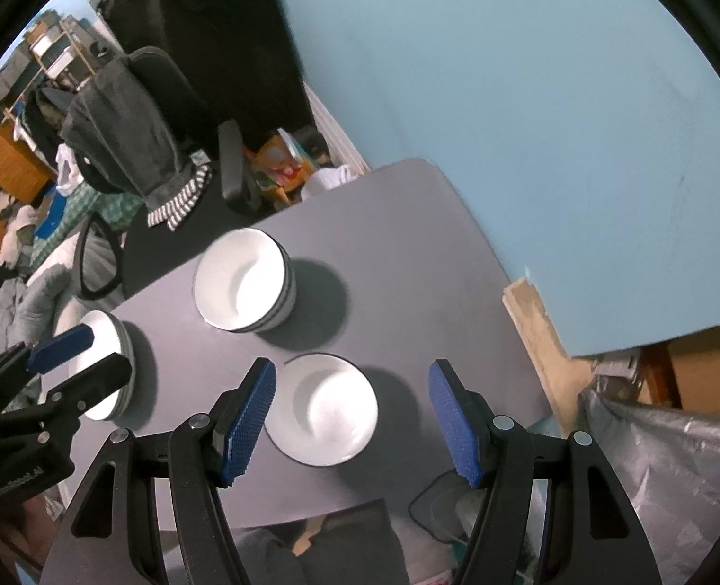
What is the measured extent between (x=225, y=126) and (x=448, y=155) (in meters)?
0.519

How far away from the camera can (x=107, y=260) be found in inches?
37.53

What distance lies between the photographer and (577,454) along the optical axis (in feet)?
0.187

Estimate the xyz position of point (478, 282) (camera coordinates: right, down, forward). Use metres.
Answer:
(0.141, -0.011, 0.326)

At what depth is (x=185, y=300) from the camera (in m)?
0.359

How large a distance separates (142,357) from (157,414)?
0.299 feet

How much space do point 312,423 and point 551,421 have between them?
11.71 inches

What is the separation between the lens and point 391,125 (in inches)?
17.32

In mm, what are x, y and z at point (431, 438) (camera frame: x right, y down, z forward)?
(79, 160, 286)

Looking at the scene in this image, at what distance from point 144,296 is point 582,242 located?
0.553 meters

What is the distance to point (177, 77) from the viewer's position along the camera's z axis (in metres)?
0.440

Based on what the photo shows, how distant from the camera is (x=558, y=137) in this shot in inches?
6.06

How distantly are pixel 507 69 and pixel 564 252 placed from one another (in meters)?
0.161

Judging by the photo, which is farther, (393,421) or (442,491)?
(442,491)

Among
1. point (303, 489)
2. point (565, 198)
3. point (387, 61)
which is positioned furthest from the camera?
point (387, 61)

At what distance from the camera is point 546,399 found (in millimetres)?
278

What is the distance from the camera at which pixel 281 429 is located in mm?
263

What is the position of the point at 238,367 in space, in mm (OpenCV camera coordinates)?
(-148, 91, 327)

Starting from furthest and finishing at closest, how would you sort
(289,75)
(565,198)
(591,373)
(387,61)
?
(289,75) → (387,61) → (591,373) → (565,198)

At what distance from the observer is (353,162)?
835 mm

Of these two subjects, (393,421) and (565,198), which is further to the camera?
(393,421)

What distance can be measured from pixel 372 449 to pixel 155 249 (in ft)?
2.439

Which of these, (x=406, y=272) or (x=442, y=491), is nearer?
(x=406, y=272)
